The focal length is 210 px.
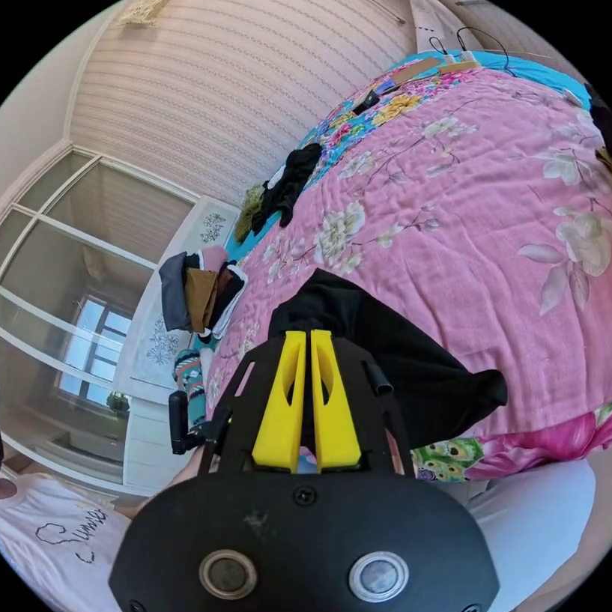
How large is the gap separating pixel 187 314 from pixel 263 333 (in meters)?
0.38

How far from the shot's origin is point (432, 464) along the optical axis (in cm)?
17.8

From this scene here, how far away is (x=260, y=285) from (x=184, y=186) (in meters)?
1.93

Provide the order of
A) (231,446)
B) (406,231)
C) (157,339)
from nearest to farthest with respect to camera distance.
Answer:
(231,446) → (406,231) → (157,339)

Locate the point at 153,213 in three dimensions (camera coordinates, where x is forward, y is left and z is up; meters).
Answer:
(1.747, 1.555, 1.005)

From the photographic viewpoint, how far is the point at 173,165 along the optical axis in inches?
62.64

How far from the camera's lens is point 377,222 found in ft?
1.28

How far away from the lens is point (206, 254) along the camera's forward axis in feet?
2.65

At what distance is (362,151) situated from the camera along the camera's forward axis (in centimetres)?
54.8

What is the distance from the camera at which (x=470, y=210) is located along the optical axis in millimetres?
229

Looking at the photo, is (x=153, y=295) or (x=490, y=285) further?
(x=153, y=295)

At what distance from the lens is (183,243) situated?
158.2cm

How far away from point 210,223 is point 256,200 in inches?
28.10

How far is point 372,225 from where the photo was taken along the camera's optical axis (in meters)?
0.39

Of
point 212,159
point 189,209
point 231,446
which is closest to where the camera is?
point 231,446

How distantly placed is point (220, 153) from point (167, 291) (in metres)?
1.56

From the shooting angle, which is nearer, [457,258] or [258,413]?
[258,413]

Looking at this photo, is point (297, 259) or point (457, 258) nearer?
point (457, 258)

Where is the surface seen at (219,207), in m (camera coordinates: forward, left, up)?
(1.924, 0.870, 1.018)

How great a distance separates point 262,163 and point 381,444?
215.5 centimetres

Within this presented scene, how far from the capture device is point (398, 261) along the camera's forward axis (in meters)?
0.30

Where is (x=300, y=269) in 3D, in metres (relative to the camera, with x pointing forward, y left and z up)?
(0.578, 0.015, 0.102)

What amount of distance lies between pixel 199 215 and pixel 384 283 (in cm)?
203.2
